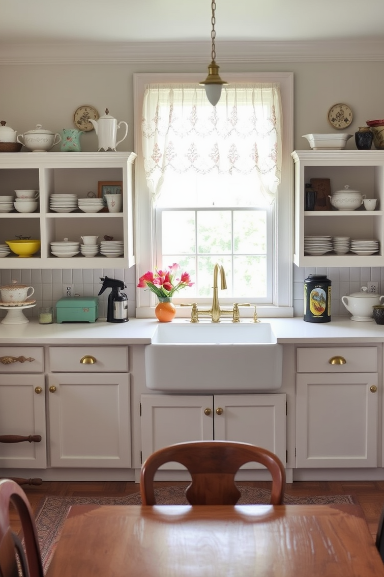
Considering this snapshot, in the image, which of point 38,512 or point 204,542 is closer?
point 204,542

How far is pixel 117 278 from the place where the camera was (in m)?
4.54

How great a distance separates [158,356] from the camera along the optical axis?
3801 millimetres

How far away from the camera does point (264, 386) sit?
12.5 feet

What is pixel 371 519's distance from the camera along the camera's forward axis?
3580mm

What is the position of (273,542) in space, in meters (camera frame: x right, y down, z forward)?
(0.20, 0.62, 1.76)

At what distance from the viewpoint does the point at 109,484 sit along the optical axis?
4038 mm

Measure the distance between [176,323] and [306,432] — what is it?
3.23 ft

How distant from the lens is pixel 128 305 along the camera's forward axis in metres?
4.54

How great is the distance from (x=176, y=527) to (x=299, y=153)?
278 centimetres

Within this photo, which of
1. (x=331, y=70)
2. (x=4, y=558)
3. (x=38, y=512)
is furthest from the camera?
(x=331, y=70)

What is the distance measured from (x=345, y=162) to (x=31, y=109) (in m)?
1.91

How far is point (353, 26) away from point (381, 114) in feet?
2.15

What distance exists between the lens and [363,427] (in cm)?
393

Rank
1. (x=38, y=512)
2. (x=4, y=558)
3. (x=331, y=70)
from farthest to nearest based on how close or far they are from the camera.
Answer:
(x=331, y=70), (x=38, y=512), (x=4, y=558)

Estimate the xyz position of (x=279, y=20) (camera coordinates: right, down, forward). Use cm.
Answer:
(45, -138, 381)

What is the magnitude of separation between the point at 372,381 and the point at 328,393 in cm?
24

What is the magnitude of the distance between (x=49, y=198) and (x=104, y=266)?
527 mm

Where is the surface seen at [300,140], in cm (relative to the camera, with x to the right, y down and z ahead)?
(66, -89, 443)

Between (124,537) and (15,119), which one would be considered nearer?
(124,537)

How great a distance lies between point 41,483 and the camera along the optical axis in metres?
4.03

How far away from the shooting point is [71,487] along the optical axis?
4011mm

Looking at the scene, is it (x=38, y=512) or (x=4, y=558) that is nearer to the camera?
(x=4, y=558)
